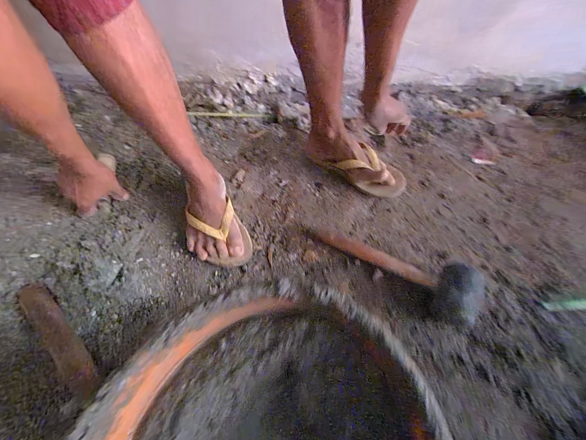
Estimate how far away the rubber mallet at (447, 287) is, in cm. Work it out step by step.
Edge pixels: (306, 232), (485, 292)
Physical span ≈ 34.3 cm
Span in the image = √((485 − 306)² + (292 − 232)²) = 189 px
Focal length ≈ 250 px
Distance from the camera = focal length × physical span ÷ span in the image = 250 × 34.3 ÷ 189 = 45.4 cm
